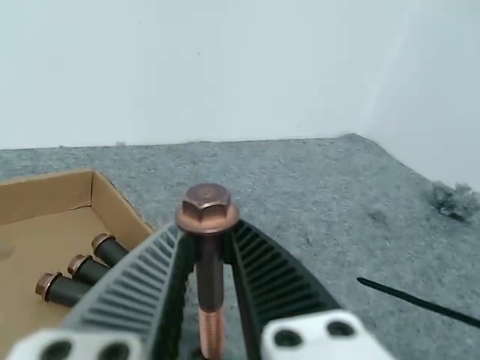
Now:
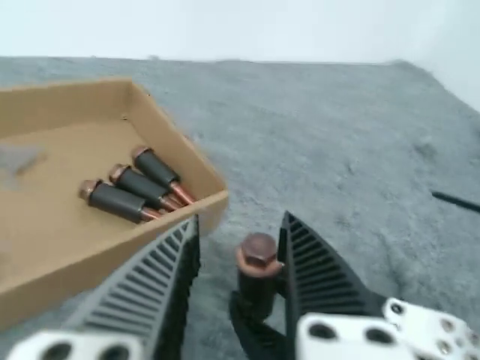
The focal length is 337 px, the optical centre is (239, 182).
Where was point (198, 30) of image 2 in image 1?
[161, 116]
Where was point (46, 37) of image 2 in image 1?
[13, 130]
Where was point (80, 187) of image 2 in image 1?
[38, 282]
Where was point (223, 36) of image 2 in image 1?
[186, 120]
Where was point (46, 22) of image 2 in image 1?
[13, 116]
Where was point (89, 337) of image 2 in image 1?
on the gripper
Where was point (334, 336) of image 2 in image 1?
on the gripper
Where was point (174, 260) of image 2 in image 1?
on the gripper
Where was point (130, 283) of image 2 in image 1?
on the gripper
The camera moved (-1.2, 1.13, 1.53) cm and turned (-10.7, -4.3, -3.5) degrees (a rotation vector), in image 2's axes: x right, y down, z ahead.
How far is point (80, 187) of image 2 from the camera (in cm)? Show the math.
In image 1: (38, 282)
Lens distortion: small
Corrected for the turn = (38, 282) rotated by (10.7, 4.3, 3.5) degrees = (73, 203)
Disparity in y = 203 - 187 = 16 px
Pixels from centre = 203 - 182 = 21 px
Depth = (focal length × move down - pixels from centre × move ahead) / disparity = (337 × 1.13 - 21 × 1.53) / 16 = (380.81 - 32.13) / 16 = 348.68 / 16 = 21.8 cm
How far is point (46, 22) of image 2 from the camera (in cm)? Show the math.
In image 1: (13, 116)
Lens distortion: small
Corrected for the turn = (13, 116) rotated by (10.7, 4.3, 3.5) degrees = (42, 39)
Disparity in y = 39 - 22 = 17 px
Pixels from centre = 39 - 182 = -143 px
Depth = (focal length × move down - pixels from centre × move ahead) / disparity = (337 × 1.13 - (-143) × 1.53) / 17 = (380.81 - (-218.79)) / 17 = 599.6 / 17 = 35.3 cm
